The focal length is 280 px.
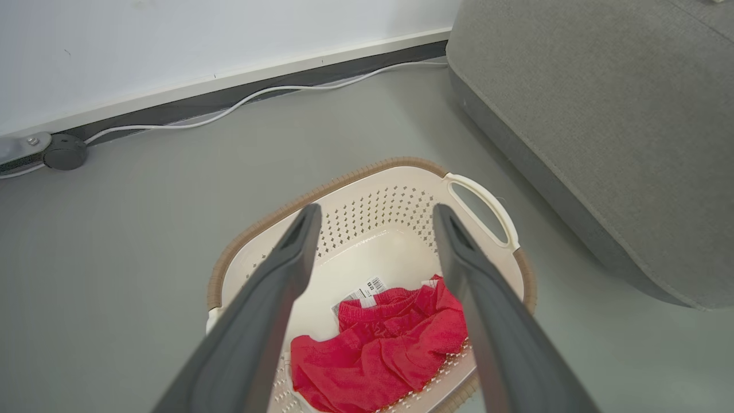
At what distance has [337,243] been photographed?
1.223 feet

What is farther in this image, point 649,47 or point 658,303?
point 658,303

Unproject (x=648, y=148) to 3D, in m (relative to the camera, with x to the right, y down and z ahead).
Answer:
(0.295, -0.054, 0.278)

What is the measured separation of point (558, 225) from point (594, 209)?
10.1 centimetres

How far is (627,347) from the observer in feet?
1.189

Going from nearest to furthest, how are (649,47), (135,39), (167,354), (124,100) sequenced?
(649,47) < (167,354) < (135,39) < (124,100)

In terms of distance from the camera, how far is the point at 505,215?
0.936 feet

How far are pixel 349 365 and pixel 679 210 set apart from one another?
15.00 inches

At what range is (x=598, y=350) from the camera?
0.359 m

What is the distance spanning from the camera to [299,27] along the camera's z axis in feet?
1.534

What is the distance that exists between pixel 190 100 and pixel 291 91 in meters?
0.175

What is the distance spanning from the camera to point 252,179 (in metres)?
0.438

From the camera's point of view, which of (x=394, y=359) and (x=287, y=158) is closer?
(x=394, y=359)

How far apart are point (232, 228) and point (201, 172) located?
0.115 m

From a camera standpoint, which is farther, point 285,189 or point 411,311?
point 285,189

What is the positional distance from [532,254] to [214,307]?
42.1 centimetres

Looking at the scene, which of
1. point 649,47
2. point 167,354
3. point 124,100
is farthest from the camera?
point 124,100

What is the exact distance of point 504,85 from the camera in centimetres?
40.4

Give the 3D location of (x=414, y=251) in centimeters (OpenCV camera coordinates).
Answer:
(7.0, 7.6, 40.8)

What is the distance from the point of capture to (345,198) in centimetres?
31.9

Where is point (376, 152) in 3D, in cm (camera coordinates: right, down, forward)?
(1.8, -8.1, 49.1)

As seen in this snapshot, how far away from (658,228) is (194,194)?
1.940 ft

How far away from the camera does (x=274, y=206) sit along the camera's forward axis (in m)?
0.419
